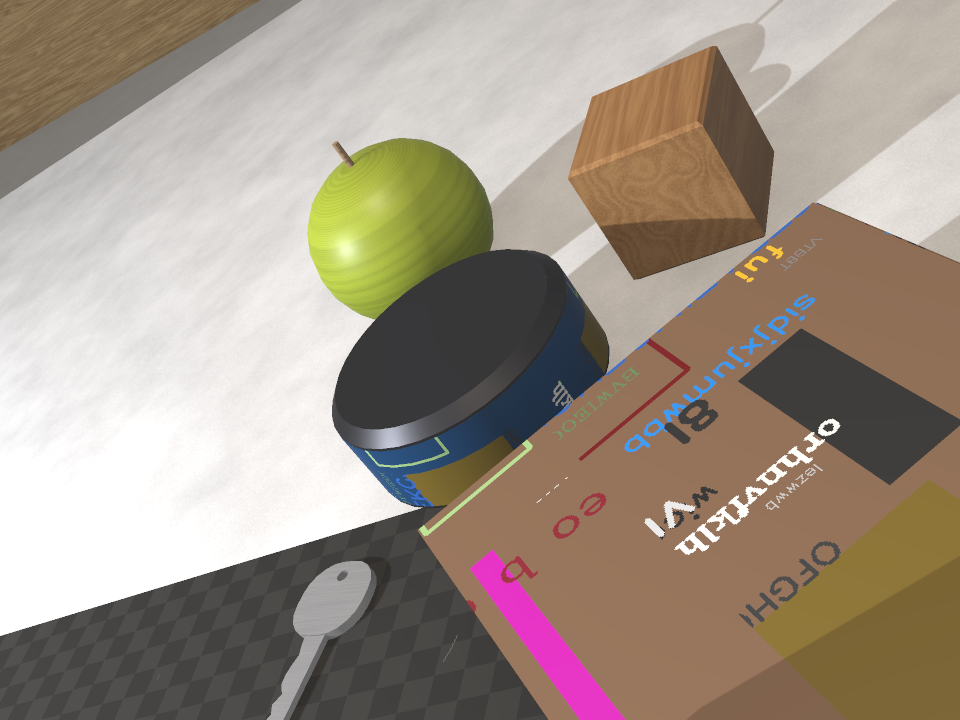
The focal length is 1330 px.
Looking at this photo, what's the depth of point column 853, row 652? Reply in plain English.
The camera sees point column 853, row 652 at a depth of 24.4 cm.
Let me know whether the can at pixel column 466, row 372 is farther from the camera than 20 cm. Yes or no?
Yes.
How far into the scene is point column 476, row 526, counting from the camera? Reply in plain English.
The depth of point column 476, row 526 is 33.4 cm.
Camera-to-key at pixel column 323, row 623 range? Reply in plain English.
The camera's distance to the key at pixel column 323, row 623 comes out to 38.8 cm.
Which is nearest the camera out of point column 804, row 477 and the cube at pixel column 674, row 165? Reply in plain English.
Of the two, point column 804, row 477 and the cube at pixel column 674, row 165, the one nearest the camera is point column 804, row 477.
